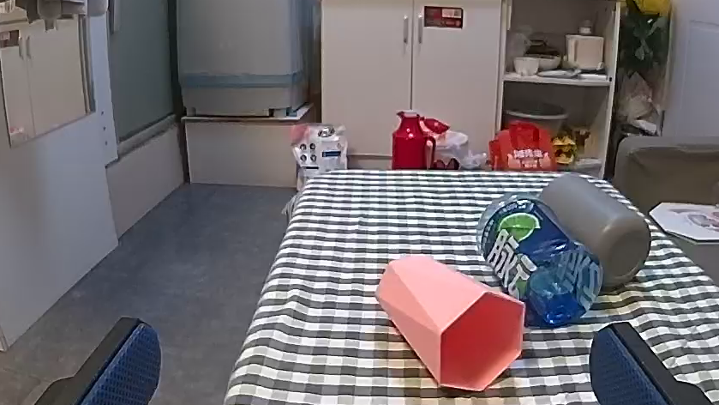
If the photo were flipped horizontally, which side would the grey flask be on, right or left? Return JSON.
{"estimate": "left"}
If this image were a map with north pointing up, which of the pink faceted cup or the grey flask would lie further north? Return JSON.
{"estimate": "the grey flask"}
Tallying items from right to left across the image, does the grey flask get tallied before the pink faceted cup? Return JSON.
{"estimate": "yes"}
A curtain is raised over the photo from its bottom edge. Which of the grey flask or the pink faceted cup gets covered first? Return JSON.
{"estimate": "the pink faceted cup"}
